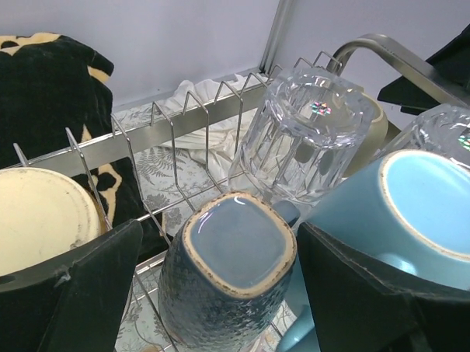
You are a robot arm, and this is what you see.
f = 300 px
**Question:** Would light from a torch held at the mug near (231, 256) have to travel left or right across the picture to reach the light blue cup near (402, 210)?
a: right
b: left
**Answer:** a

**Question:** Scanning the photo from the right edge inward, does the light blue cup show up earlier than the mug?
a: no
b: yes
**Answer:** b

**Question:** After spinning the image half a turn, is the cloth near (39, 85) on the right-hand side?
a: yes
b: no
**Answer:** a

